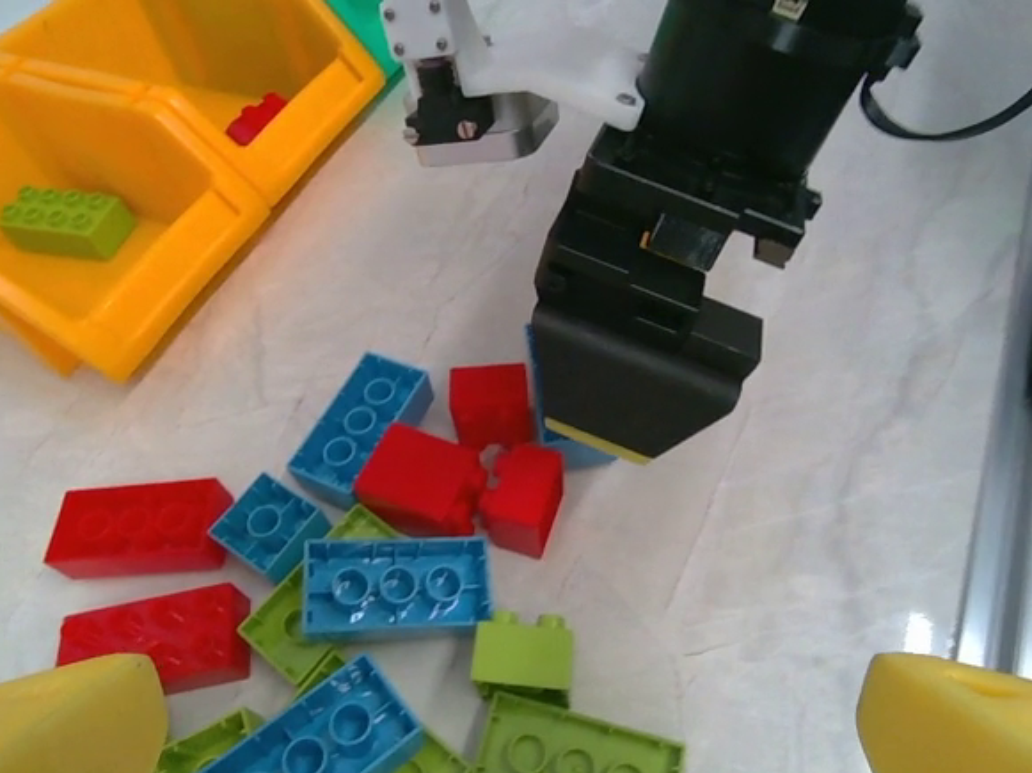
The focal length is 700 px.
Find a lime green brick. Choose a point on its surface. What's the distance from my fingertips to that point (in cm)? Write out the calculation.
Where the fingertips would meet: at (510, 692), depth ≈ 9.3 cm
Lime green brick: at (75, 223), depth ≈ 37.0 cm
Ahead = object depth − fingertip depth = 37.0 − 9.3 = 27.7 cm
Right of the fingertips ≈ -23.1 cm
Down from the fingertips ≈ -14.6 cm
Distance = √(ahead² + right² + down²) = √(27.7² + (-23.1)² + (-14.6)²) = 38.9 cm
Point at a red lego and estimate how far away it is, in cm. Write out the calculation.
Location: (114, 532)
Opposite edges: (52, 536), (211, 523)
Size in pixels = √((211 − 52)² + (536 − 523)²) = 160 px
Physical size ≈ 6.4 cm
Depth = focal length × physical size / size in pixels = 700 × 6.4 / 160 = 28.0 cm
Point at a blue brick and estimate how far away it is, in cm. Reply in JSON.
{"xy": [304, 768], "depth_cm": 20.8}
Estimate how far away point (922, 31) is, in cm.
44.2
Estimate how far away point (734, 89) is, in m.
0.174
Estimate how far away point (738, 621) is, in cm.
25.2
